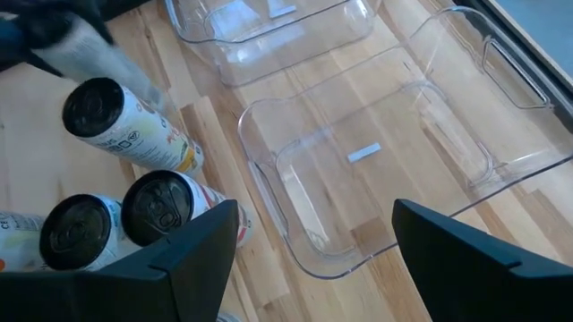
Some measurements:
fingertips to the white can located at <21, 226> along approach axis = 0.107 meters.
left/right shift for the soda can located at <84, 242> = Left by 0.156 meters.
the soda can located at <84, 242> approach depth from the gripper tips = 0.072 meters.
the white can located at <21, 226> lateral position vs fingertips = Left by 0.235 meters.
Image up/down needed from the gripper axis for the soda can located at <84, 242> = Down.
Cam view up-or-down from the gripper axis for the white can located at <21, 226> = Down.
